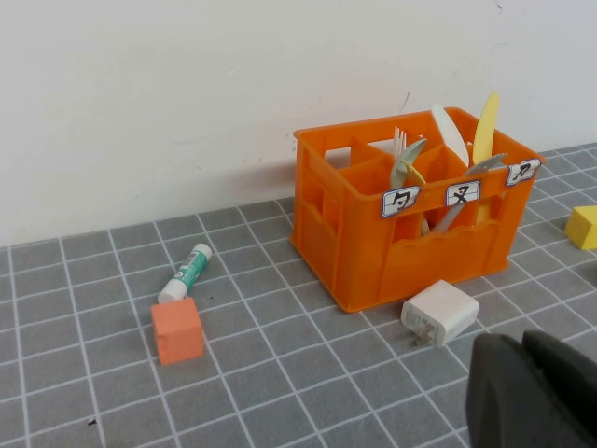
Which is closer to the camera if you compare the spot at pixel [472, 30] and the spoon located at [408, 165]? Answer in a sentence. When the spot at pixel [472, 30] and the spoon located at [408, 165] are compared by distance to the camera, the closer is the spoon located at [408, 165].
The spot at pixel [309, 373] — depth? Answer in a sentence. By my estimate, the spot at pixel [309, 373] is 47.1cm from the camera.
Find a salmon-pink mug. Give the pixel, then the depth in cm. I'd need a view that shows the salmon-pink mug, and this one doesn't.
